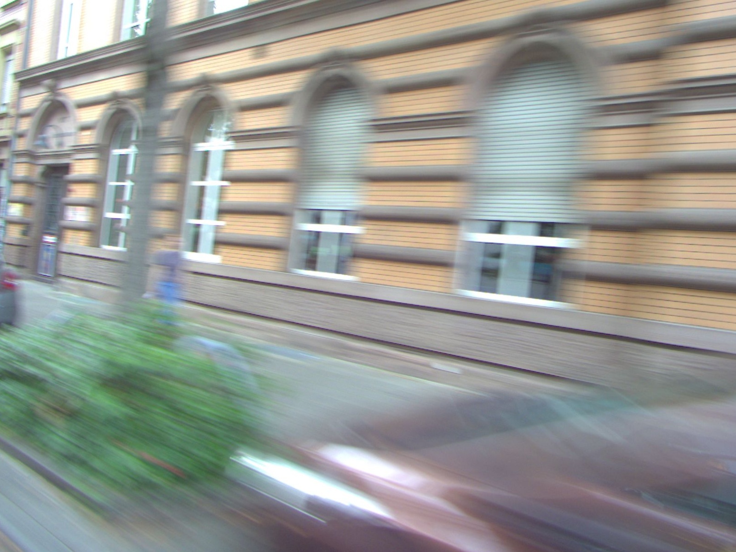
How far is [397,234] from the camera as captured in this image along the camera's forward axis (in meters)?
6.76

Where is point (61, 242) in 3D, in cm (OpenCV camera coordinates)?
(-870, -90, 1287)

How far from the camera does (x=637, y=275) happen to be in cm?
509

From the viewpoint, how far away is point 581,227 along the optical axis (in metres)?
5.43

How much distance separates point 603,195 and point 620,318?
1.40 metres

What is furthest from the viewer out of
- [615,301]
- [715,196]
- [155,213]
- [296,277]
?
[296,277]

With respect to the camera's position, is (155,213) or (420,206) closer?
(155,213)

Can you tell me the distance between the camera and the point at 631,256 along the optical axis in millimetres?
5205

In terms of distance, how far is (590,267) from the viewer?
534 centimetres

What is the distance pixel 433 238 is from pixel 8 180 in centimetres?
1390

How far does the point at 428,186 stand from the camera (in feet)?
21.6

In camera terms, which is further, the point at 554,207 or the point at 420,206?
the point at 420,206

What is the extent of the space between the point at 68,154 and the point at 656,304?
13.9 metres

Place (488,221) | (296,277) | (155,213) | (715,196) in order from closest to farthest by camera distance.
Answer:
(155,213)
(715,196)
(488,221)
(296,277)

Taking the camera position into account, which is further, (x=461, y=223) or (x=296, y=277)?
(x=296, y=277)

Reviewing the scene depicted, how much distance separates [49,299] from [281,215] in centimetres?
658

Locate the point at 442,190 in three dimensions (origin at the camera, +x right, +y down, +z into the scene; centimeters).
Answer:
(105, -116, 647)

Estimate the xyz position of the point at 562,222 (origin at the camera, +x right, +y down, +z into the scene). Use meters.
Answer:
(2.53, -0.67, 5.92)

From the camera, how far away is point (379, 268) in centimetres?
689

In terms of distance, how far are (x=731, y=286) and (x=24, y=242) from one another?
16.2 metres

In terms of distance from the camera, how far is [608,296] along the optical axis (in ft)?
17.4

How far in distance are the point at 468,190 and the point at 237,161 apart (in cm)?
461

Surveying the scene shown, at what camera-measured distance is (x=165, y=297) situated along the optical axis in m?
7.21
